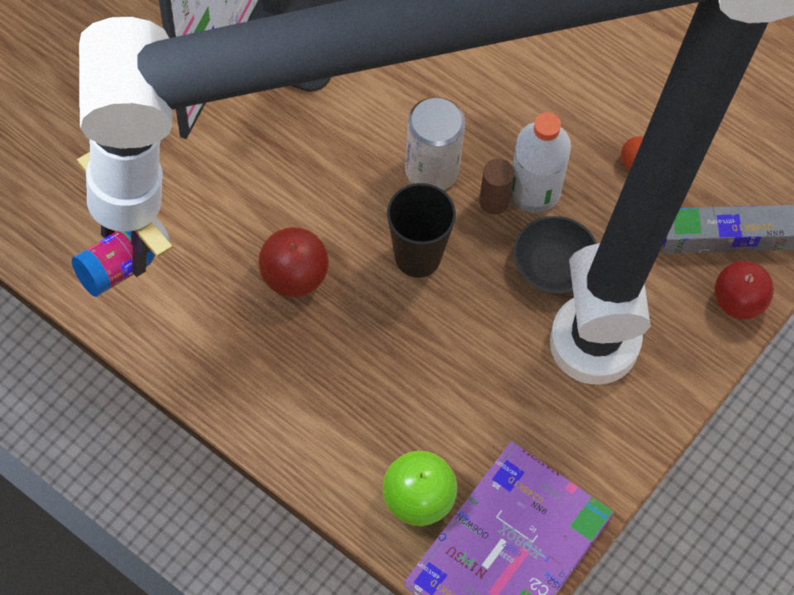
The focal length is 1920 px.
distance from the bottle at (540, 164) to the can at (434, 142) is roughly 0.12 m
The estimated depth of the bottle at (540, 164) from the camera is 2.21 m.
When the surface at (113, 139) and the surface at (26, 78) are compared by camera distance, the farther is the surface at (26, 78).
Comparing the surface at (377, 592) with the surface at (279, 263), the object at greater depth is the surface at (377, 592).
The actual distance between the surface at (145, 188) and the cup at (421, 223) is close to 0.55 m.
